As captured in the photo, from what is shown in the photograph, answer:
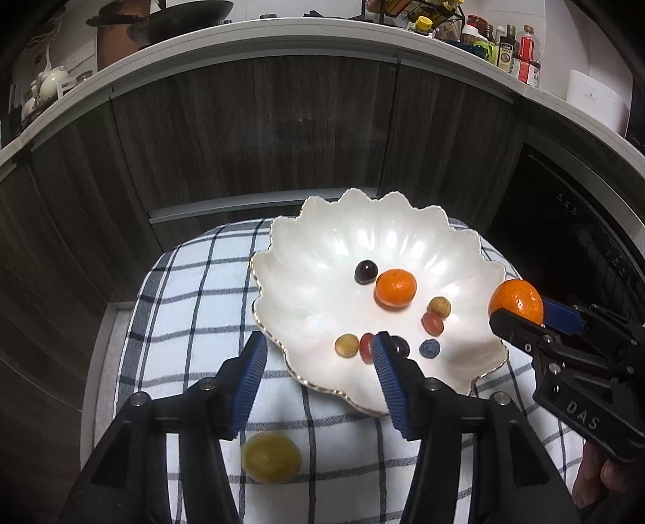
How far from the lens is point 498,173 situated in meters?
0.541

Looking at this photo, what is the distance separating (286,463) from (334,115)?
53.6 centimetres

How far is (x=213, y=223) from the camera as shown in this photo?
0.560 m

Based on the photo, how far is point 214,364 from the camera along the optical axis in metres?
0.227

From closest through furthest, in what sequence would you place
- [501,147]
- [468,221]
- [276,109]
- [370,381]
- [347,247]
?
[370,381], [347,247], [276,109], [501,147], [468,221]

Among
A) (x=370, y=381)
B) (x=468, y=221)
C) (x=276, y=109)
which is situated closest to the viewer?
(x=370, y=381)

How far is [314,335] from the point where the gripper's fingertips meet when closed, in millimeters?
120

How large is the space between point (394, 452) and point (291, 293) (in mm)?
196

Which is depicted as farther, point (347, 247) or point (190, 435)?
point (347, 247)

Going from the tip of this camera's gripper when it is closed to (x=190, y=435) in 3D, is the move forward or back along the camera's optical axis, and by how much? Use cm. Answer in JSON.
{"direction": "back", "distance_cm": 8.1}

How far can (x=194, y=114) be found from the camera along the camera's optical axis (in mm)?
363

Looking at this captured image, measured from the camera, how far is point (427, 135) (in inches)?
18.28

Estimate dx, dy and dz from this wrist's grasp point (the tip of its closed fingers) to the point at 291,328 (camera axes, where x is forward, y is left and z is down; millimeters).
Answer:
(102, 27, 17)

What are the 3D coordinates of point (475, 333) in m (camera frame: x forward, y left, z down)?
(0.231, -0.174, 0.065)

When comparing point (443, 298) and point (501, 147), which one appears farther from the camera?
point (501, 147)

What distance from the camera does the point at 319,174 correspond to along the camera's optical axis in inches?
20.55

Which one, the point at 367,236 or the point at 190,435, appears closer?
the point at 190,435

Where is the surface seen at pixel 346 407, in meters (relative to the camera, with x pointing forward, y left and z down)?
(0.207, -0.025, 0.124)

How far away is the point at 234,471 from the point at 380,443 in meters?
0.135

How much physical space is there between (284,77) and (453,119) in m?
0.385

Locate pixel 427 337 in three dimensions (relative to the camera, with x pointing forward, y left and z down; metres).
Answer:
(0.251, -0.120, 0.070)

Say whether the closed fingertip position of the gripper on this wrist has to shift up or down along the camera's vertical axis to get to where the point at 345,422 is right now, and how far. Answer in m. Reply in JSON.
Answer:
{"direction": "down", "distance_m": 0.100}

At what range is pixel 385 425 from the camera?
0.194 m

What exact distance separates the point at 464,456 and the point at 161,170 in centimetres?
69.6

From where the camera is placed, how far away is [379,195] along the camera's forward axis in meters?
0.582

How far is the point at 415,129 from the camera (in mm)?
453

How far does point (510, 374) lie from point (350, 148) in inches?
19.73
